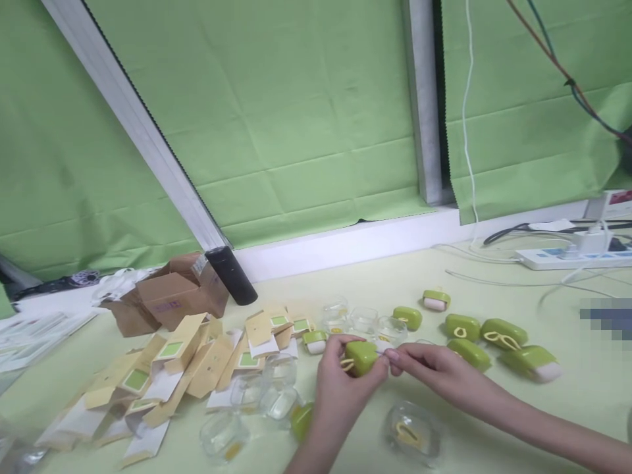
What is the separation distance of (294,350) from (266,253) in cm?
37.9

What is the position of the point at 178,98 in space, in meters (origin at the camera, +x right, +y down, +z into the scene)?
(-0.352, -0.471, 0.501)

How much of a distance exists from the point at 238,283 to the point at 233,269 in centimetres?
5.8

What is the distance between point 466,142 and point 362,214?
1.175 feet

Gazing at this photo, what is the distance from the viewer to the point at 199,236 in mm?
670

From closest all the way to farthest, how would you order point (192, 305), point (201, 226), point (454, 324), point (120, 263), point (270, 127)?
point (454, 324)
point (192, 305)
point (270, 127)
point (201, 226)
point (120, 263)

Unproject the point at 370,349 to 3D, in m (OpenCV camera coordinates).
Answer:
(0.065, 0.181, 0.267)

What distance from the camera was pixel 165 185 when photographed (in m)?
0.582

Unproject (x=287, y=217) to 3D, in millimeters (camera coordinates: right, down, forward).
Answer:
(-98, -87, 708)

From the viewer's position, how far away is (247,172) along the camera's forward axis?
611 millimetres

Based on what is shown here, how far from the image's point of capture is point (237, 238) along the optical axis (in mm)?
733

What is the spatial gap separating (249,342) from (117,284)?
472 millimetres

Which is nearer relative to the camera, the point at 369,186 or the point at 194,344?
the point at 194,344

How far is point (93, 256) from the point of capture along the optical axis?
28.63 inches

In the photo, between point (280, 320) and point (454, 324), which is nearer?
point (454, 324)

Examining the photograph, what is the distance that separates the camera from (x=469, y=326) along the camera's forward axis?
36.6cm

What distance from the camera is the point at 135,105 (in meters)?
0.487

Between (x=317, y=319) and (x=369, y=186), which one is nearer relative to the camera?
(x=317, y=319)

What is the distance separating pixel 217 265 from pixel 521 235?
0.883 metres

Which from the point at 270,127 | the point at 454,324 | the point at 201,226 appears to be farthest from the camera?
the point at 201,226

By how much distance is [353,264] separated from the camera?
2.269ft

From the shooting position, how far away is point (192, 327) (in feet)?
1.274

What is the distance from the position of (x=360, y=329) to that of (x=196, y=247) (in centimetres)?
68.0
